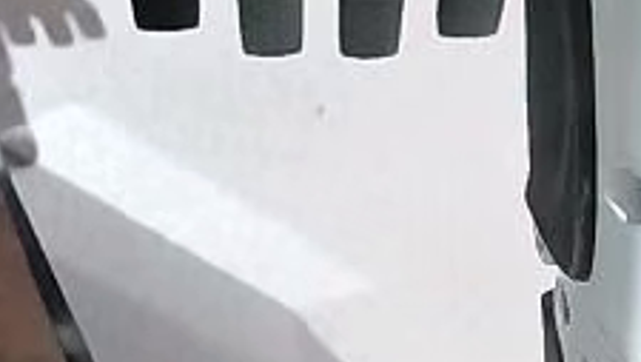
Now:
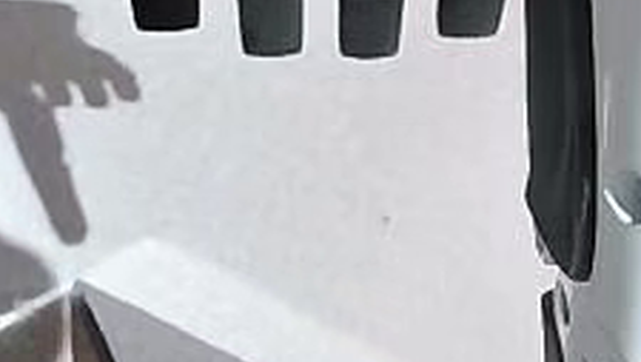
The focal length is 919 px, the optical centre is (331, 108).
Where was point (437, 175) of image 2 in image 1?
[377, 67]
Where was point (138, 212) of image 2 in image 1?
[64, 77]
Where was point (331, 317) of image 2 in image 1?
[259, 201]
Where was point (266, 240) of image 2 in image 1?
[196, 118]
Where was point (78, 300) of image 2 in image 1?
out of view
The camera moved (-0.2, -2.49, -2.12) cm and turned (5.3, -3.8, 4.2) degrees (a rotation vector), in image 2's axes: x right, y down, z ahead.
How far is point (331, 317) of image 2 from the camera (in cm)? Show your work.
Match in image 1: (259, 201)
Lens distortion: small
Corrected for the turn = (259, 201) rotated by (-5.3, 3.8, -4.2) degrees = (330, 290)
Disparity in y = 290 - 317 = -27 px
Pixels from centre = 290 - 108 = 182 px
Depth = (focal length · move down - pixels from centre · move ahead) / disparity = (919 · (-2.49) - 182 · (-2.12)) / (-27) = (-2288.31 - (-385.84)) / (-27) = -1902.47 / (-27) = 70.5 cm
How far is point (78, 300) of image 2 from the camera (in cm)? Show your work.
Match in image 1: out of view, so can't triangulate
Estimated depth ≈ 59.6 cm
